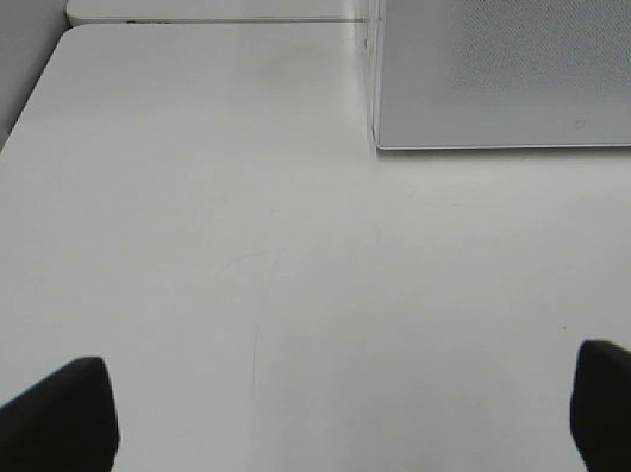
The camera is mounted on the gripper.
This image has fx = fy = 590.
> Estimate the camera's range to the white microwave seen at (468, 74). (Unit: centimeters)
47.7cm
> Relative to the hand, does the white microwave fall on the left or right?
right
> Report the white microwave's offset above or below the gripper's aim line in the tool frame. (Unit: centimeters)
4.3cm up
